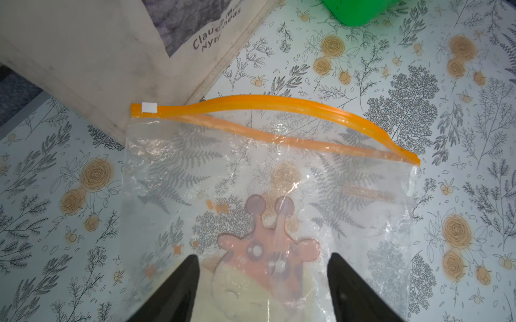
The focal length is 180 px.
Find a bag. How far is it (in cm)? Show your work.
Position in the image: (255, 197)
Opposite edges: (122, 207), (411, 210)
Apparent size = sqrt((411 - 122)^2 + (210 - 207)^2) = 289 px
Real size: about 38.5 cm
Depth = focal length * real size / apparent size = 180 * 38.5 / 289 = 24.0 cm
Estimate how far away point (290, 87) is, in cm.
27.7
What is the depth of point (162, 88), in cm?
19.9
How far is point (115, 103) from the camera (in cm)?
17.0
